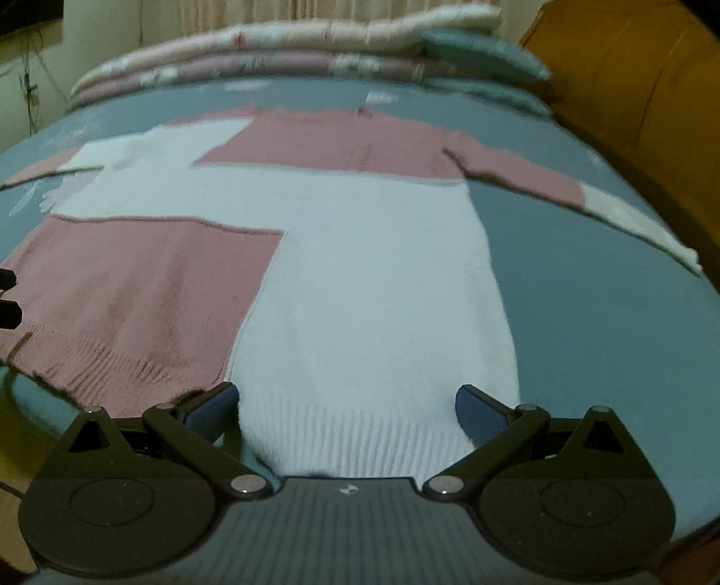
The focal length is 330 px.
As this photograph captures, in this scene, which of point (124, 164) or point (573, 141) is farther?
point (573, 141)

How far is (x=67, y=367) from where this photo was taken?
0.140m

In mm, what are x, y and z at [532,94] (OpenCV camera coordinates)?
(581, -694, 792)

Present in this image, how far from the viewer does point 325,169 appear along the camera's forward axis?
0.302m

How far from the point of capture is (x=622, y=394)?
0.498 feet

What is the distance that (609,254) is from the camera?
25.4 cm

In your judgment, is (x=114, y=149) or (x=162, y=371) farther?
(x=114, y=149)

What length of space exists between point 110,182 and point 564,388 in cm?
45.7

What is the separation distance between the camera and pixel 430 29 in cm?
71.0

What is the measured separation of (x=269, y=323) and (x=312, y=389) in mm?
46

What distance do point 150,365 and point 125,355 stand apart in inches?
0.77

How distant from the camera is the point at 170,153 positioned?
13.62 inches

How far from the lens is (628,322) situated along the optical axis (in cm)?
19.3

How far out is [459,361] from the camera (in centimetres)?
16.4

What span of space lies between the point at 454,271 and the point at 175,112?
0.671 metres

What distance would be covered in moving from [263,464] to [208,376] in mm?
52

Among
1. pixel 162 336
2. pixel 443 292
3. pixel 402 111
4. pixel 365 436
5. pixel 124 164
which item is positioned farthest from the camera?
pixel 402 111

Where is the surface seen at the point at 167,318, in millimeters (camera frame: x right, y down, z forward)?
(-104, 4, 171)

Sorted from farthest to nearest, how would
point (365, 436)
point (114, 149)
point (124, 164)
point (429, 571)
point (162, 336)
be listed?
point (114, 149)
point (124, 164)
point (162, 336)
point (365, 436)
point (429, 571)

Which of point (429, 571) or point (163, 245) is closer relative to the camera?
point (429, 571)

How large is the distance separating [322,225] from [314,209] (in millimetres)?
23

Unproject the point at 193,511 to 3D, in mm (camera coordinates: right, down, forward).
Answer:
(-27, 35, 46)

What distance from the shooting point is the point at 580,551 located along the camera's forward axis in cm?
3.3
